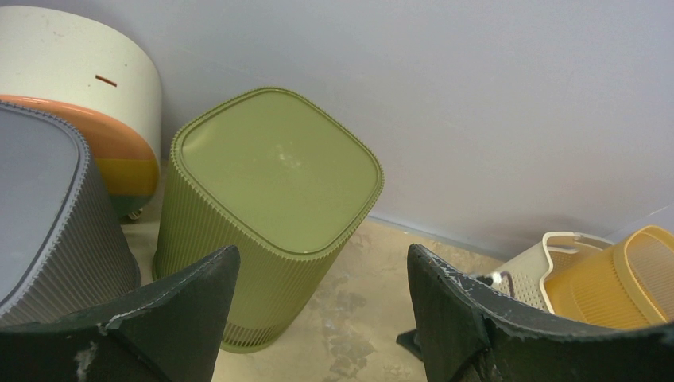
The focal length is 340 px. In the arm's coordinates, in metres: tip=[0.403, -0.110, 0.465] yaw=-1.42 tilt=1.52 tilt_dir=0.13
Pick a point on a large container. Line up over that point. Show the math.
Large container: at (274, 182)
Where the gripper would land: (254, 342)
Gap right in the picture ≈ -0.005 m, ignoring height (the point only appears right of the landing spot because of the viewpoint)
Gap up in the picture ≈ 0.154 m
Picture right, in the arm's axes = (cos(yaw), sin(yaw)) = (cos(-1.42), sin(-1.42)) = (0.150, -0.989)
Picture up, in the arm's axes = (-sin(yaw), cos(yaw)) = (0.989, 0.150)
Move = gap right × picture right + gap up × picture up = -0.005 × (0.150, -0.989) + 0.154 × (0.989, 0.150) = (0.152, 0.028) m
New position = tip + move = (0.403, -0.110) + (0.152, 0.028) = (0.555, -0.082) m
Distance to move = √(0.152² + 0.028²) = 0.155 m
Lined up to begin with (within 0.02 m)? 0.155 ≥ 0.02, so no
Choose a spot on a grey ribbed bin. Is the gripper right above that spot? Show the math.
Grey ribbed bin: at (68, 267)
Where the gripper would land: (254, 342)
Gap right in the picture ≈ -0.147 m
Gap up in the picture ≈ 0.049 m
Picture right, in the arm's axes = (cos(yaw), sin(yaw)) = (cos(-1.42), sin(-1.42)) = (0.150, -0.989)
Picture up, in the arm's axes = (-sin(yaw), cos(yaw)) = (0.989, 0.150)
Move = gap right × picture right + gap up × picture up = -0.147 × (0.150, -0.989) + 0.049 × (0.989, 0.150) = (0.026, 0.153) m
New position = tip + move = (0.403, -0.110) + (0.026, 0.153) = (0.429, 0.043) m
Distance to move = √(0.026² + 0.153²) = 0.155 m
Lined up (within 0.02 m)? 0.155 ≥ 0.02, so no
